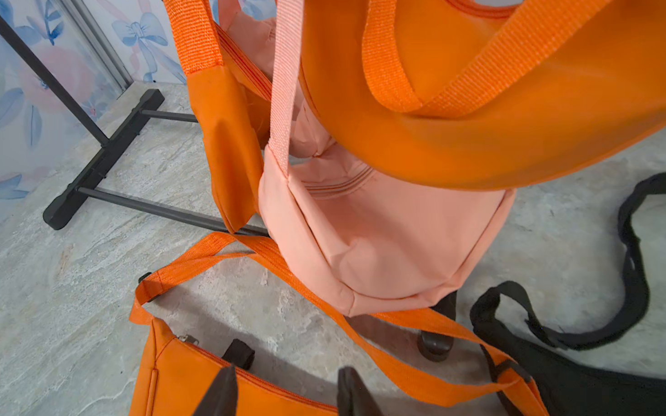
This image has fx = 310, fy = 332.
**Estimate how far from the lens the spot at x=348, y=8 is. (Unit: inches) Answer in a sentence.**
Looking through the camera, the spot at x=348, y=8 is about 7.0 in away.

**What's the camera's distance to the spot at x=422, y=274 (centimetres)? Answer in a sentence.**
Relative to the camera, the spot at x=422, y=274 sits at a depth of 27.0 cm.

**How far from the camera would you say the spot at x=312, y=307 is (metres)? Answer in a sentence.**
The z-distance from the camera to the spot at x=312, y=307 is 0.339 m.

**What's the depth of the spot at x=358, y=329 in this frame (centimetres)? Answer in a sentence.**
The depth of the spot at x=358, y=329 is 32.1 cm.

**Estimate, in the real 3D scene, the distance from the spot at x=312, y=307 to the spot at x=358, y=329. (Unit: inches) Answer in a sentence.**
The 3D distance between the spot at x=312, y=307 and the spot at x=358, y=329 comes to 2.1 in.

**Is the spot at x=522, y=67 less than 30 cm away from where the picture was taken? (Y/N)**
Y

